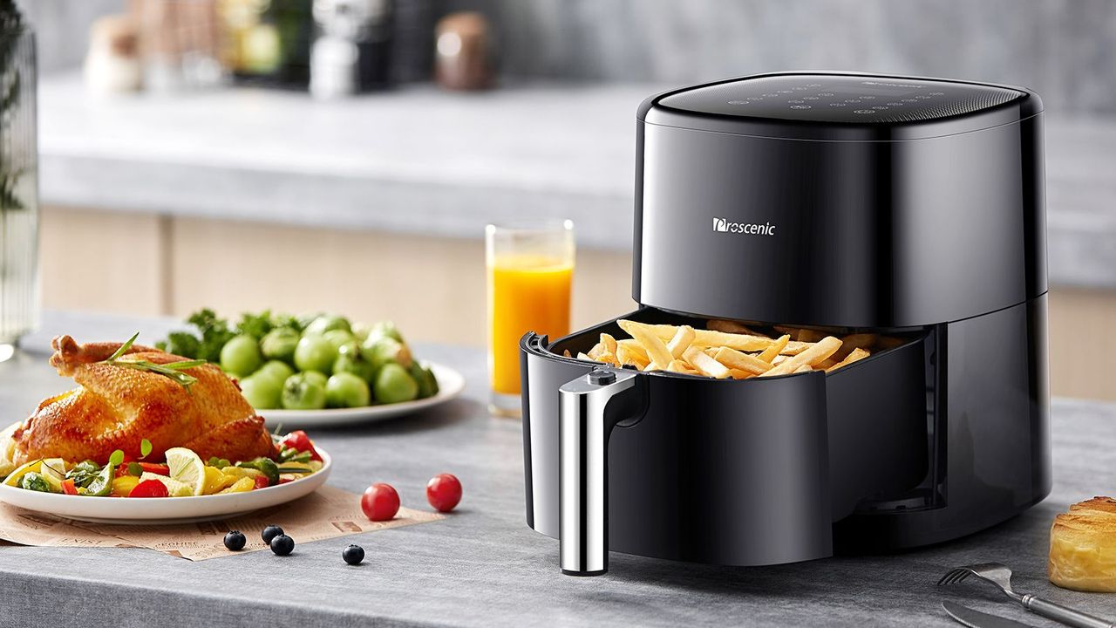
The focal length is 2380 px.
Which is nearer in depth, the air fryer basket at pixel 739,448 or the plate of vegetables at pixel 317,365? the air fryer basket
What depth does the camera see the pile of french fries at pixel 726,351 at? 1.47 m
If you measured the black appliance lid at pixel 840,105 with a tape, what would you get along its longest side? 0.26 m
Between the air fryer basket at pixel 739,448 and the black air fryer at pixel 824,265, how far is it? 0.15 m
